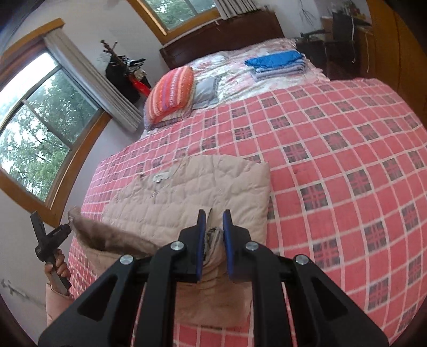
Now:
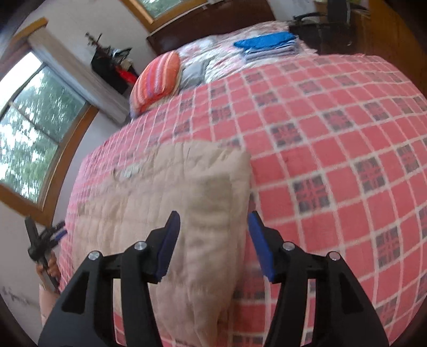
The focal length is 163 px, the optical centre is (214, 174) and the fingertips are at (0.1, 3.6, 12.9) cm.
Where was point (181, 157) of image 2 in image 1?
[211, 167]
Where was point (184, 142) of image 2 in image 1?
[213, 155]
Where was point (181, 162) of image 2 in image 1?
[211, 171]
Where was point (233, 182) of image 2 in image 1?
[258, 188]
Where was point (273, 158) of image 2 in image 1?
[286, 170]
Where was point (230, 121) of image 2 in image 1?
[251, 139]
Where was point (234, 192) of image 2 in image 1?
[258, 195]
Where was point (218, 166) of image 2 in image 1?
[245, 175]
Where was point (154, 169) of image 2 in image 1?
[185, 176]
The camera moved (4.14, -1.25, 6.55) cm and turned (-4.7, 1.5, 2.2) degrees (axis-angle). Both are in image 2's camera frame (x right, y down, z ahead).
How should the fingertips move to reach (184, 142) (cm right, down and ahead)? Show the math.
Match in image 1: (213, 155)
Lens distortion: small
Corrected for the turn = (213, 155) rotated by (4.7, -1.5, -2.2) degrees = (208, 141)
Shift in x = 208 - 184 = 24 px
Pixels from centre = 208 - 214 = -6 px
Depth = (focal length * move right - pixels from centre * move ahead) / shift = (163 * 4.14 - (-6) * 6.55) / 24 = (674.82 - (-39.3)) / 24 = 714.12 / 24 = 29.8 cm
Right of the camera ~ -5.6 cm
Down from the camera ~ -6.0 cm
From the fingertips = (right, down, depth) - fingertips = (-5.6, -6.0, 29.8) - (0.1, 3.6, 12.9) = (-5.7, -9.6, 16.9) cm
Between the fingers? no
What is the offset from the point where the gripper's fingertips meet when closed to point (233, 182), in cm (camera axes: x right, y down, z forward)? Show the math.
Match in image 1: (258, 188)
Lens distortion: small
Corrected for the turn = (258, 188) rotated by (4.7, -1.5, -2.2) degrees = (254, 173)
Shift in x = 254 - 233 = 21 px
Pixels from centre = 254 - 214 = 40 px
Depth = (focal length * move right - pixels from centre * move ahead) / shift = (163 * 4.14 - 40 * 6.55) / 21 = (674.82 - 262) / 21 = 412.82 / 21 = 19.7 cm
Right of the camera = (x - centre x) * depth / focal length = (233 - 214) * 19.7 / 163 = 2.3 cm
Down from the camera = (y - centre y) * depth / focal length = (182 - 174) * 19.7 / 163 = 1.0 cm
From the fingertips = (right, down, depth) - fingertips = (2.3, 1.0, 19.7) - (0.1, 3.6, 12.9) = (2.2, -2.6, 6.8) cm
Between the fingers? no
